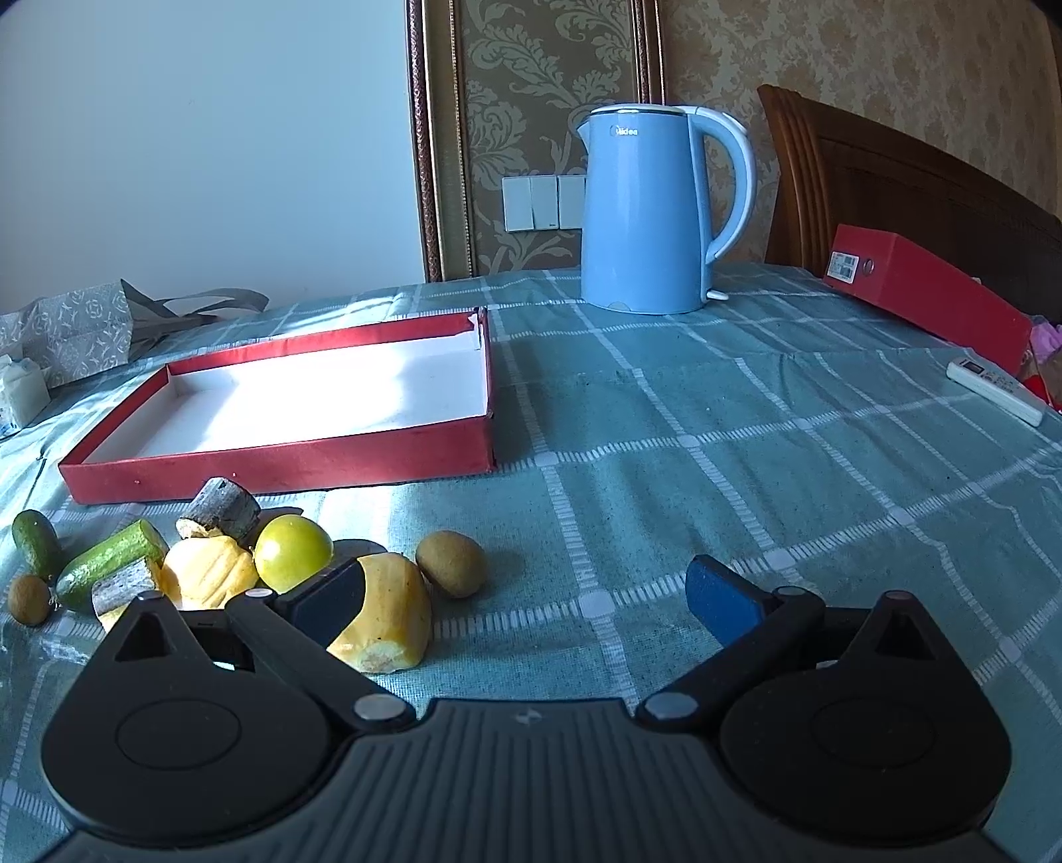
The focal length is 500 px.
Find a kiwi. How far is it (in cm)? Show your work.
Location: (452, 563)
Edge pixels: (423, 538), (483, 585)
Apparent size = √((483 − 423)² + (585 − 538)²) = 76 px
True size ≈ 3.1 cm
Depth = focal length × true size / apparent size = 500 × 3.1 / 76 = 20.4 cm
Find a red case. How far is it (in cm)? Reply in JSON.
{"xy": [928, 292], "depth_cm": 44.1}
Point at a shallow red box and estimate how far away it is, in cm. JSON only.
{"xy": [286, 458], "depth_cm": 24.4}
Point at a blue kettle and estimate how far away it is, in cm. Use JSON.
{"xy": [653, 206], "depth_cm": 46.8}
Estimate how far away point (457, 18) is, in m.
0.552
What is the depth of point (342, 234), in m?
0.735
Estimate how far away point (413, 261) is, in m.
0.771
